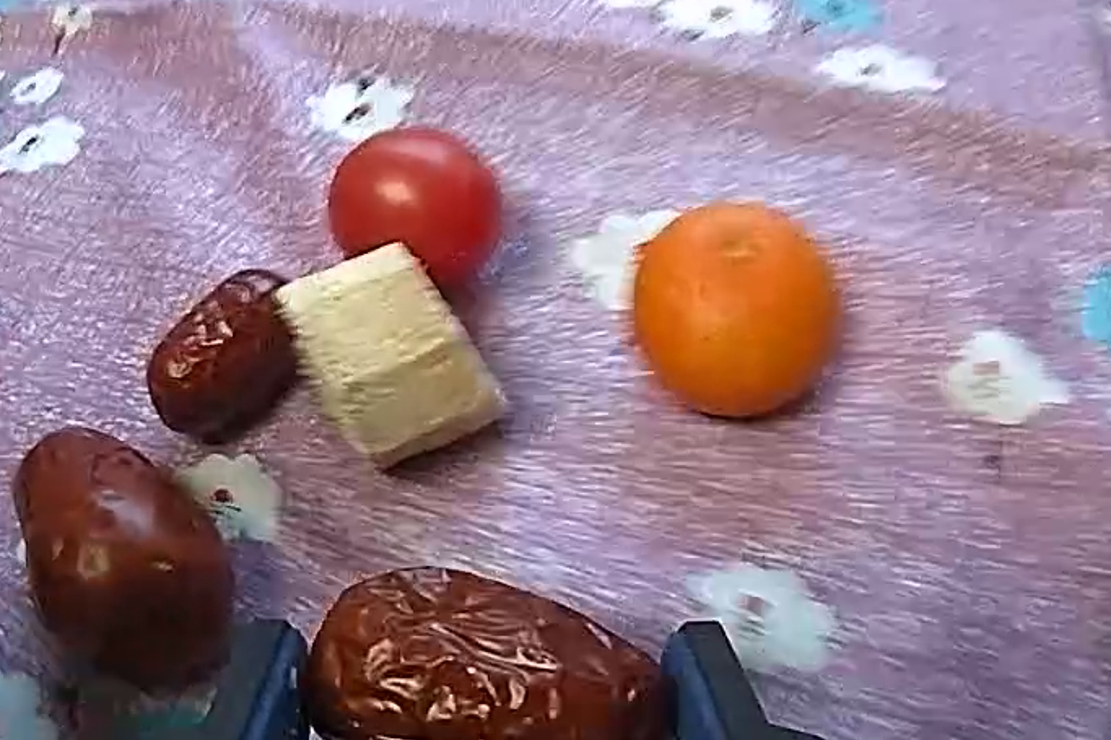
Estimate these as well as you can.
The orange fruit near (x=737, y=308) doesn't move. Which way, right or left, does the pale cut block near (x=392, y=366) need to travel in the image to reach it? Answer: right
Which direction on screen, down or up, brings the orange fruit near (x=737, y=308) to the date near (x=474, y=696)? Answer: down
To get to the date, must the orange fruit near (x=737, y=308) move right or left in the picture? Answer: left
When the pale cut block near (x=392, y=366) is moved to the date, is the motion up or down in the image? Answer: down
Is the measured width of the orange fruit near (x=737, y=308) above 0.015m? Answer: yes
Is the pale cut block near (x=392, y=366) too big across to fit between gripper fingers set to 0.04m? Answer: no
